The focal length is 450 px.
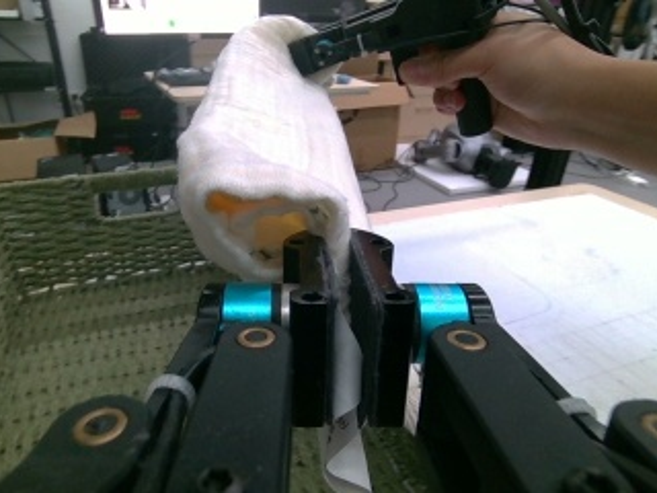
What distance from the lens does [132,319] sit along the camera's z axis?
39.9 centimetres

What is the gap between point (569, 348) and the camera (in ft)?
1.38

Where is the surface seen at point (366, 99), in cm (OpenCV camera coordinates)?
(20.8, -83.1, 254.9)

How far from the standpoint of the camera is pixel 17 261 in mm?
397

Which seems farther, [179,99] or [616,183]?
[616,183]

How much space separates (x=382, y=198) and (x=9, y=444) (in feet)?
7.52

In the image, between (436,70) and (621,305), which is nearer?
(436,70)

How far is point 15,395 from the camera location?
1.027 feet

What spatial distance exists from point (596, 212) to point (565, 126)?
501 mm

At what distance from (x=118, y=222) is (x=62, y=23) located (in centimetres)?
289.5

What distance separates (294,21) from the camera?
1.041 ft

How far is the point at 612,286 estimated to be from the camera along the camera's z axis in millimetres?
521

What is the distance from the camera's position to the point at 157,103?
260.7 centimetres

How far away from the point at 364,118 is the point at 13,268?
2439mm

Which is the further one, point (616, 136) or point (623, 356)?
point (623, 356)

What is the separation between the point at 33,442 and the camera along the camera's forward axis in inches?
11.05

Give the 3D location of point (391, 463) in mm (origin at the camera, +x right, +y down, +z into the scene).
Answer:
(39, 138, 288)

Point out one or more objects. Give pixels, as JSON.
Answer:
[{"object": "cloth", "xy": [265, 155]}]
